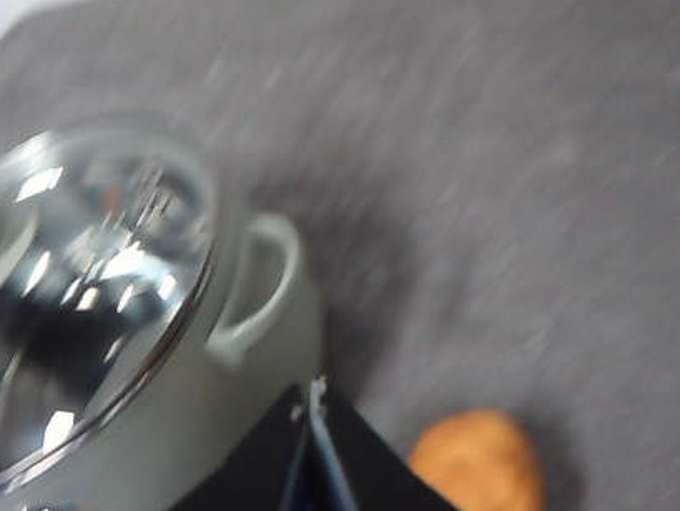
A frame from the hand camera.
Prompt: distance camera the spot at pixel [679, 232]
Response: 41.0 centimetres

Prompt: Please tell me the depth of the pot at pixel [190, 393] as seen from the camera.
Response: 32.9 centimetres

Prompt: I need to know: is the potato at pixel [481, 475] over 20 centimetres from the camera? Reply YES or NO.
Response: YES

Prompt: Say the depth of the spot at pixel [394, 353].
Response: 43.7 centimetres

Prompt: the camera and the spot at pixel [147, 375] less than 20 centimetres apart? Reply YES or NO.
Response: NO

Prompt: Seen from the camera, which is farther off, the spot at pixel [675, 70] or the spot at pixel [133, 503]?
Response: the spot at pixel [675, 70]

